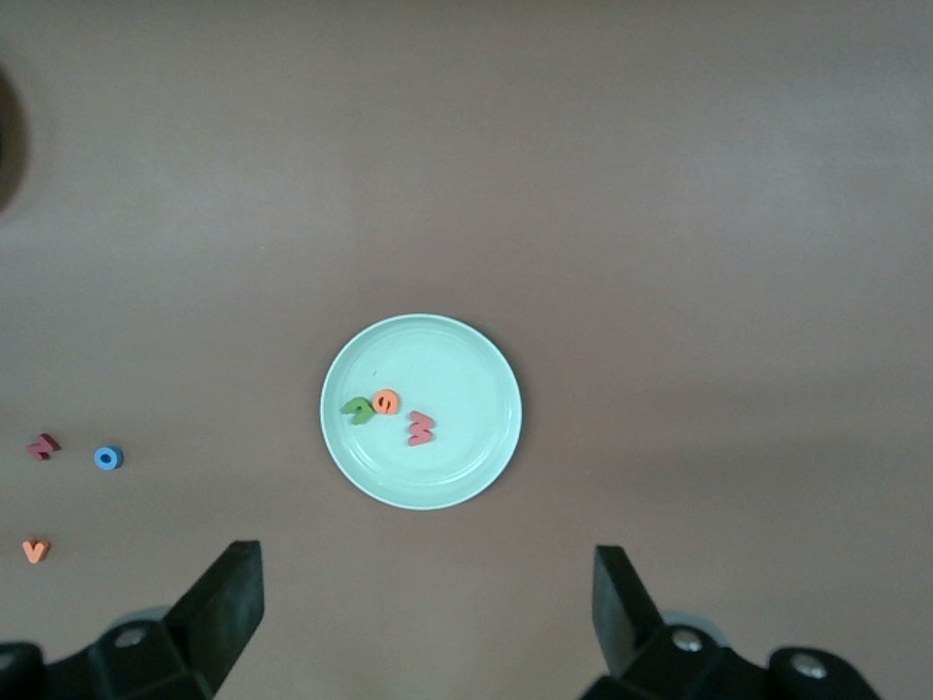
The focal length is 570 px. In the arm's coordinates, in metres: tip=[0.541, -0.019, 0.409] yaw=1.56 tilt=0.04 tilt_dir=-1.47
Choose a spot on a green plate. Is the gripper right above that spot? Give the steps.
Green plate: pixel (467, 366)
Where the gripper would land: (470, 363)
Error right in the image ~ -0.003 m
Error up in the image ~ -0.003 m
Image right, in the arm's axes = (cos(yaw), sin(yaw)) = (cos(1.56), sin(1.56)) = (0.011, 1.000)
Image up, in the arm's axes = (-sin(yaw), cos(yaw)) = (-1.000, 0.011)
Move = error right * image right + error up * image up = -0.003 * (0.011, 1.000) + (-0.003) * (-1.000, 0.011) = (0.003, -0.003) m
Target = tip + move = (0.541, -0.019) + (0.003, -0.003) = (0.544, -0.022) m
Length of the move = sqrt(0.003**2 + (-0.003)**2) = 0.004 m
Lined up (within 0.02 m)? 0.004 < 0.02, so yes
